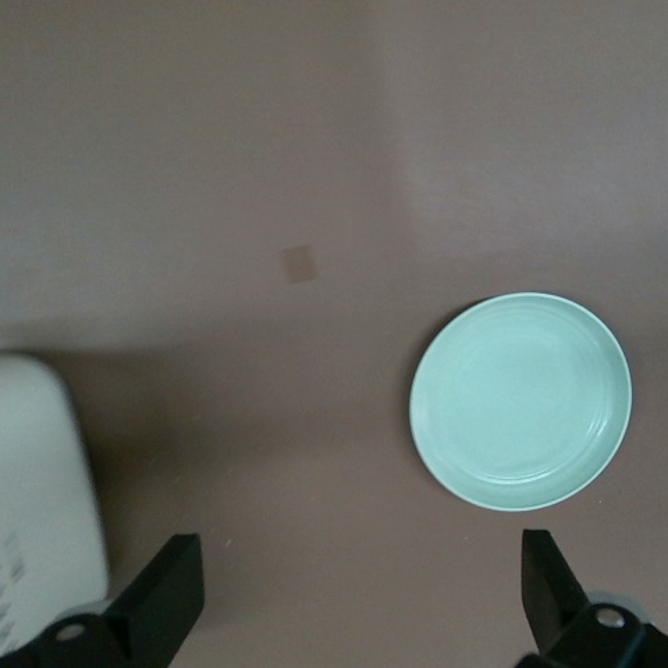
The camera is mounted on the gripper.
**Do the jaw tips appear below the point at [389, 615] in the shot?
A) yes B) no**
B)

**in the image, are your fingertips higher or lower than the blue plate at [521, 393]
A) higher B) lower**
B)

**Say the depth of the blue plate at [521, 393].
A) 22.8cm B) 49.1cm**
B)

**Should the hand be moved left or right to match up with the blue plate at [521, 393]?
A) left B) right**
B)

